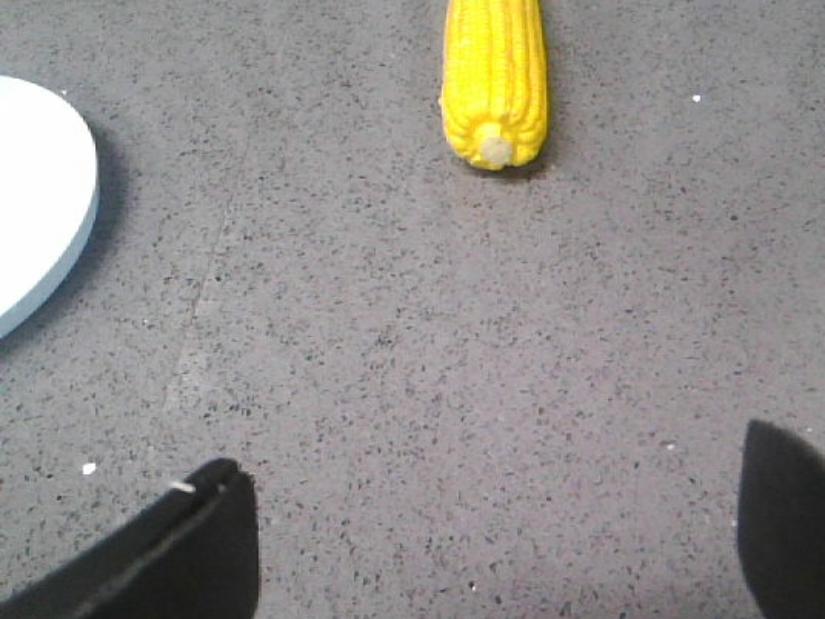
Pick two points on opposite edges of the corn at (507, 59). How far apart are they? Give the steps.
Actual size ≈ 4.8 cm
Opposite edges: (445, 59), (545, 59)
Size in the image = 545 − 445 = 100 px
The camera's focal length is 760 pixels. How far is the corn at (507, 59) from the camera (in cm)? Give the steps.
Distance = focal length × actual size / size in the image = 760 × 4.8 / 100 = 36.5 cm
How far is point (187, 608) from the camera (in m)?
0.093
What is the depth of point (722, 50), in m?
0.417
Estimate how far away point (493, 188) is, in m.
0.364
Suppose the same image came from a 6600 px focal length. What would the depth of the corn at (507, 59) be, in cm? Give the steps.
Distance = focal length × actual size / size in the image = 6600 × 4.8 / 100 = 316.8 cm
